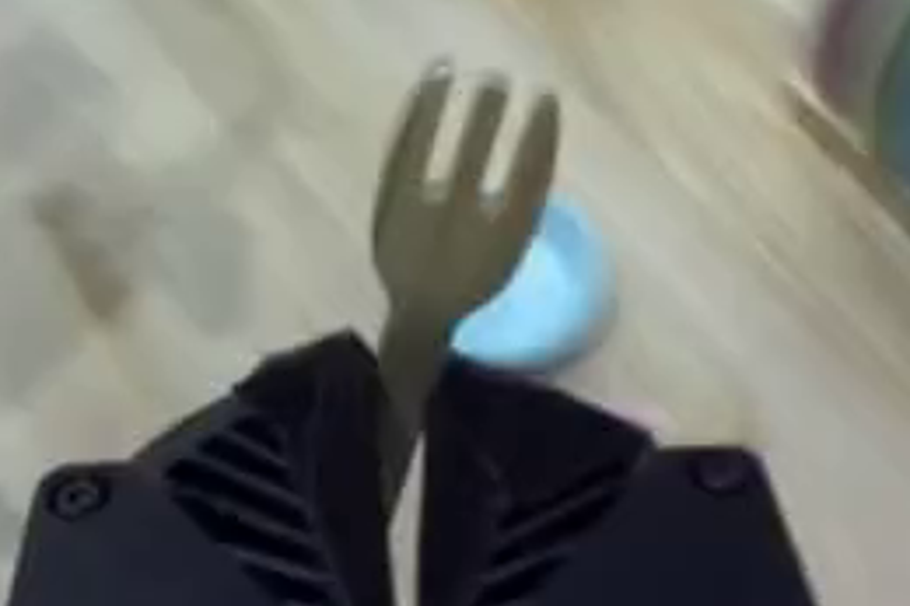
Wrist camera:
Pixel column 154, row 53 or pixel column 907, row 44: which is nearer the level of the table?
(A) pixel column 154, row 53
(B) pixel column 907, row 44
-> A
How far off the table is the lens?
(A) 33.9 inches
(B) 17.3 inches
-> B
